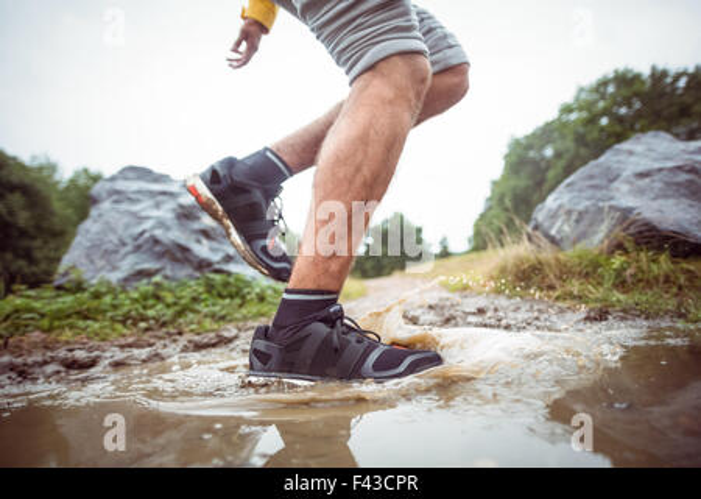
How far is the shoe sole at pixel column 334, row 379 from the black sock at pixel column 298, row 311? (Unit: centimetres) 12.2 centimetres
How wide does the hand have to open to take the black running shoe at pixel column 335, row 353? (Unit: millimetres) 117 millimetres
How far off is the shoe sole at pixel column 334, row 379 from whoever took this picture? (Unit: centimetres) 66.5 centimetres
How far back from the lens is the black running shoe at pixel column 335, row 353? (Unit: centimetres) 66.6 centimetres
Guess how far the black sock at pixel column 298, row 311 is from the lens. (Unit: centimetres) 65.7 centimetres
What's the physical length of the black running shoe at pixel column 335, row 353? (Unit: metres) 0.297 metres
